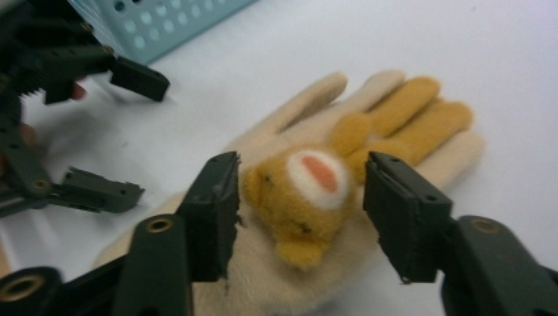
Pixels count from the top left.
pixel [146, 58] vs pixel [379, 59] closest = pixel [379, 59]
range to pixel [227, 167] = 9.2 cm
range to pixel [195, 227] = 7.2 cm
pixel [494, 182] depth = 15.0 cm
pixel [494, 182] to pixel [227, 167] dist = 14.4 cm
